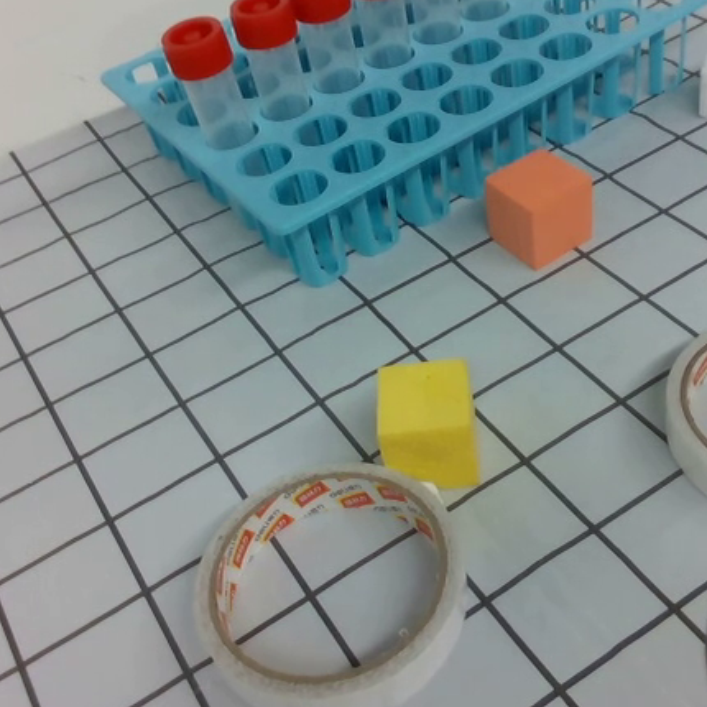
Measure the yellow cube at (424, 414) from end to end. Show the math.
Real size ≈ 4.4 cm
Edge pixels: (420, 364), (431, 480)
Size in pixels = √((431 - 420)² + (480 - 364)²) = 117 px
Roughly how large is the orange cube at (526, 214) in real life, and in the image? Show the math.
Real size ≈ 5.4 cm
Edge pixels: (490, 233), (590, 183)
Size in pixels = √((590 - 490)² + (233 - 183)²) = 112 px
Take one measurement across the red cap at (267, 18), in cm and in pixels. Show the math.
Real size ≈ 2.8 cm
Edge pixels: (233, 27), (292, 12)
Size in pixels = √((292 - 233)² + (27 - 12)²) = 61 px
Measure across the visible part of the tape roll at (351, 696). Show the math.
Real size ≈ 9.1 cm
Edge pixels: (196, 592), (462, 592)
Size in pixels = 462 - 196 = 266 px
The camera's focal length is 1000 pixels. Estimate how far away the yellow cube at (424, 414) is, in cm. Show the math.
Depth = focal length · real size / size in pixels = 1000 · 4.4 / 117 = 37.6 cm
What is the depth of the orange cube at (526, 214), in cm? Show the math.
Depth = focal length · real size / size in pixels = 1000 · 5.4 / 112 = 48.2 cm
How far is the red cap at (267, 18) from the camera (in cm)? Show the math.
Depth = focal length · real size / size in pixels = 1000 · 2.8 / 61 = 45.9 cm
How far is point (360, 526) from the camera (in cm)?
37.0
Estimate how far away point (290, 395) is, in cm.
42.6
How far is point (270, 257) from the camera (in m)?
0.500
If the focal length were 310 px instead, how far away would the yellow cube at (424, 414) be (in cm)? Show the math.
Depth = focal length · real size / size in pixels = 310 · 4.4 / 117 = 11.7 cm
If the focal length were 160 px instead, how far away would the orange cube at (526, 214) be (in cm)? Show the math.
Depth = focal length · real size / size in pixels = 160 · 5.4 / 112 = 7.7 cm
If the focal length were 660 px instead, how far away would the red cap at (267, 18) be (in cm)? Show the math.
Depth = focal length · real size / size in pixels = 660 · 2.8 / 61 = 30.3 cm
